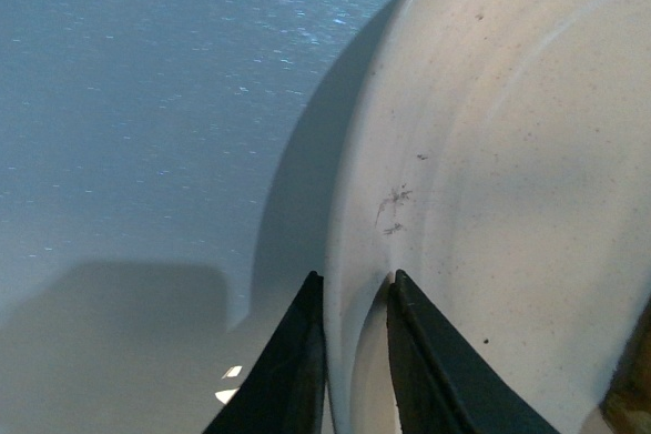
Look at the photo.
does the gripper need to shift left to line up with the bread at (647, 387)

Nope

Straight-line distance, gripper fingertips to the plate at (515, 165) (cm)? Round it. Digits only.

5

